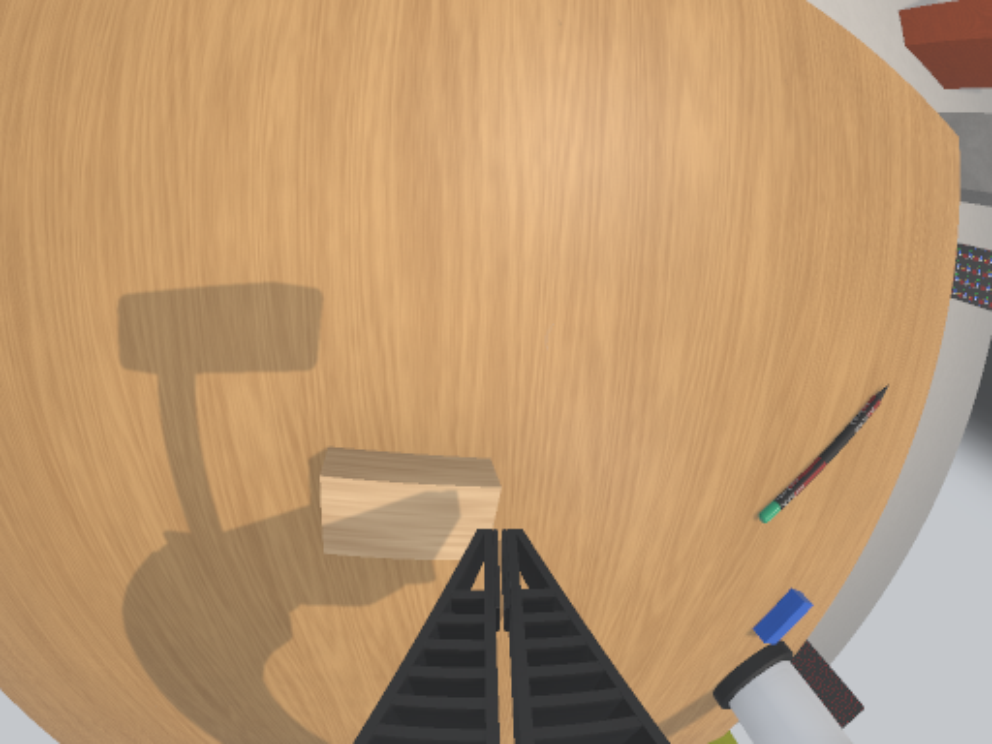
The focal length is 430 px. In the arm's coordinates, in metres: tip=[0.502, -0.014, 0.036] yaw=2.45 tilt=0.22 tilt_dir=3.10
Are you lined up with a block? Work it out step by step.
Block: pixel (405, 502)
Where the gripper would land: (471, 453)
Error right in the image: about -0.024 m
Error up in the image: about -0.006 m
Image right, in the arm's axes = (cos(yaw), sin(yaw)) = (cos(2.45), sin(2.45)) = (-0.770, 0.638)
Image up, in the arm's axes = (-sin(yaw), cos(yaw)) = (-0.638, -0.770)
Move = error right * image right + error up * image up = -0.024 * (-0.770, 0.638) + (-0.006) * (-0.638, -0.770) = (0.022, -0.011) m
Target = tip + move = (0.502, -0.014) + (0.022, -0.011) = (0.524, -0.025) m
Distance to move = sqrt(0.022^2 + (-0.011)^2) = 0.025 m
Lined up (within 0.02 m)? 0.025 >= 0.02, so no
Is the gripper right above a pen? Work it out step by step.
Pen: pixel (822, 460)
Where the gripper would land: (471, 453)
Error right in the image: about 0.199 m
Error up in the image: about -0.034 m
Image right, in the arm's axes = (cos(yaw), sin(yaw)) = (cos(2.45), sin(2.45)) = (-0.770, 0.638)
Image up, in the arm's axes = (-sin(yaw), cos(yaw)) = (-0.638, -0.770)
Move = error right * image right + error up * image up = 0.199 * (-0.770, 0.638) + (-0.034) * (-0.638, -0.770) = (-0.132, 0.153) m
Target = tip + move = (0.502, -0.014) + (-0.132, 0.153) = (0.370, 0.139) m
Distance to move = sqrt((-0.132)^2 + 0.153^2) = 0.202 m
Lined up (within 0.02 m)? 0.202 >= 0.02, so no
